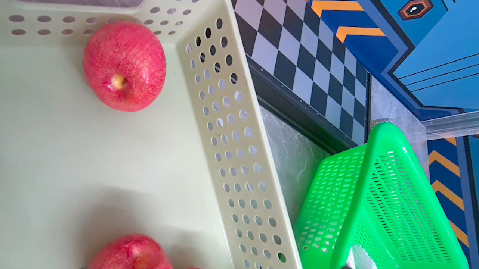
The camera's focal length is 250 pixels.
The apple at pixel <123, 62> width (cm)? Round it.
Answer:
Around 6 cm across.
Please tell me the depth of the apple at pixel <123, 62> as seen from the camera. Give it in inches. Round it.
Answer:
Somewhere near 7 in.
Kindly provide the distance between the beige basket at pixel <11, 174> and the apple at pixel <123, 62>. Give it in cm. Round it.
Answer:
10 cm
